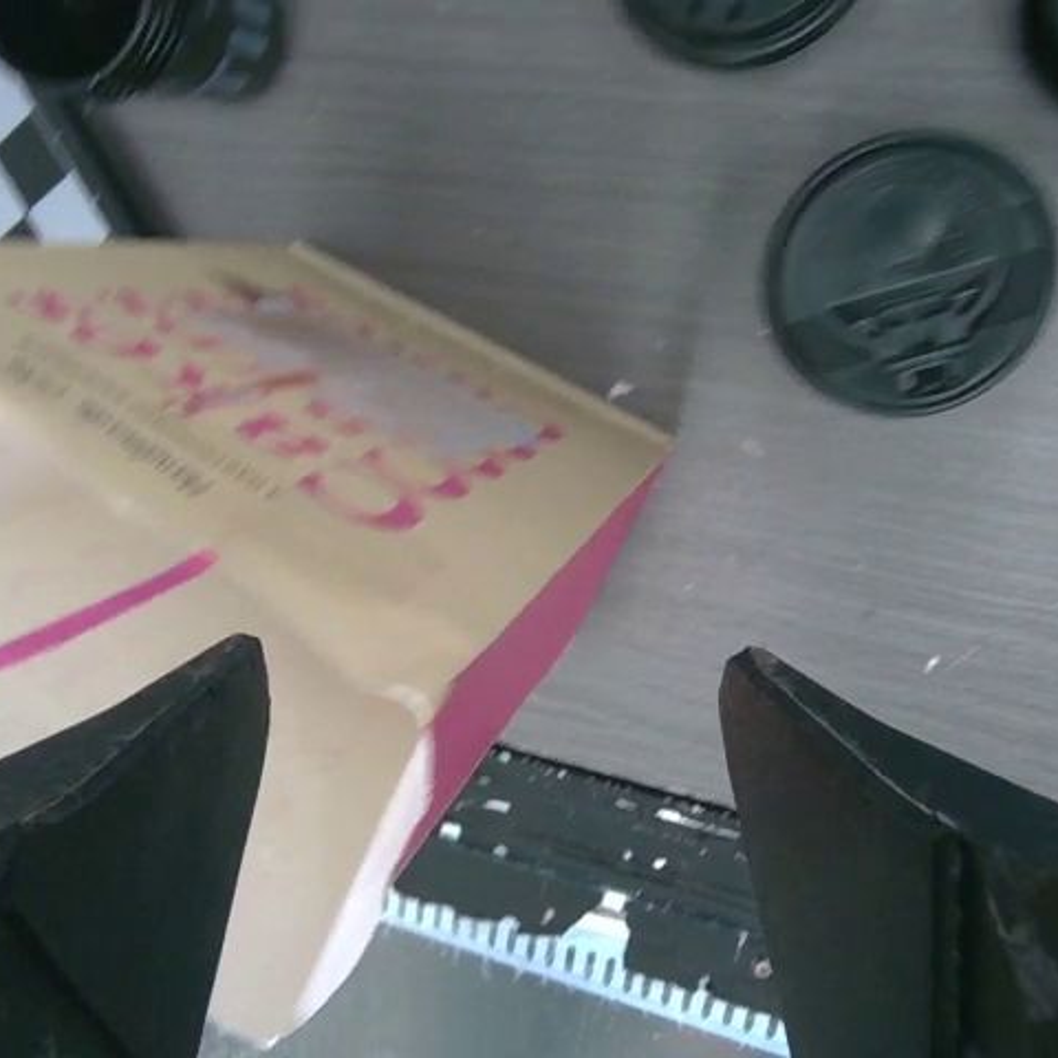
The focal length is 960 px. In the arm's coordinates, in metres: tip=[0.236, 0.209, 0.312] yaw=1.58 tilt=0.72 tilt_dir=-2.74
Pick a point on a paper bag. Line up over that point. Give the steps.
Paper bag: pixel (208, 397)
Going straight down, the gripper lands at: (714, 440)
Error right in the image ≈ -0.115 m
Error up in the image ≈ 0.031 m
Image right, in the arm's axes = (cos(yaw), sin(yaw)) = (cos(1.58), sin(1.58)) = (-0.009, 1.000)
Image up, in the arm's axes = (-sin(yaw), cos(yaw)) = (-1.000, -0.009)
Move = error right × image right + error up × image up = -0.115 × (-0.009, 1.000) + 0.031 × (-1.000, -0.009) = (-0.030, -0.115) m
New position = tip + move = (0.236, 0.209) + (-0.030, -0.115) = (0.206, 0.094) m
Length of the move = √((-0.030)² + (-0.115)²) = 0.119 m
Lined up before moving (within 0.02 m)? 0.119 ≥ 0.02, so no
